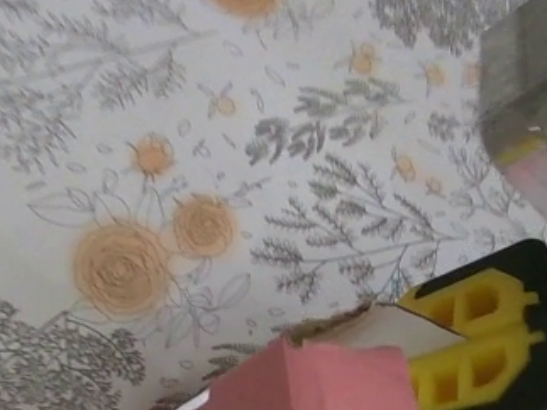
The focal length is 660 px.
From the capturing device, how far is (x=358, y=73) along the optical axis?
36.4 cm

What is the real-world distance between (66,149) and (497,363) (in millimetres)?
194

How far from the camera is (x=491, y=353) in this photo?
15.7 centimetres

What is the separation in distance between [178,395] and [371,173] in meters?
0.15

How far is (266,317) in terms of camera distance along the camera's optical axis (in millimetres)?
283

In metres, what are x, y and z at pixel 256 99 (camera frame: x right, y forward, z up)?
(-0.009, 0.329, 0.051)

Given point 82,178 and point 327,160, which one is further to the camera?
point 327,160

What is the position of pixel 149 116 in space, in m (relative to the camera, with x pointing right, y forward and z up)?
(-0.056, 0.300, 0.040)

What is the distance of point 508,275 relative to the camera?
0.17 metres

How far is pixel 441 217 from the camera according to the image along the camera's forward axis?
1.141ft

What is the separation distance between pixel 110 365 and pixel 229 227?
8.2 cm

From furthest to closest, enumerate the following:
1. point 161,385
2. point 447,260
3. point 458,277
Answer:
point 447,260 → point 161,385 → point 458,277

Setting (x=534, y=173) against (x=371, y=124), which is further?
(x=371, y=124)

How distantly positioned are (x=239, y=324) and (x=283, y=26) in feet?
0.54

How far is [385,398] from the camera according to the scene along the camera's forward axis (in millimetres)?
142

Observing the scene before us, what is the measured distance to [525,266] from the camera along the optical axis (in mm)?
169

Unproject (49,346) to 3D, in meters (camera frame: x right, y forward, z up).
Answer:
(-0.085, 0.240, -0.053)

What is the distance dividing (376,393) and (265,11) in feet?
0.84

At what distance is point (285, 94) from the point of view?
33.8 centimetres

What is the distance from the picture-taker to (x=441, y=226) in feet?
1.13

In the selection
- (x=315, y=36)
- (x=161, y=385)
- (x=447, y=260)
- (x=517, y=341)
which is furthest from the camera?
(x=315, y=36)

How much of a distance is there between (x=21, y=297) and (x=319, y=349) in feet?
0.49

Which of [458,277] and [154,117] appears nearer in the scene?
[458,277]
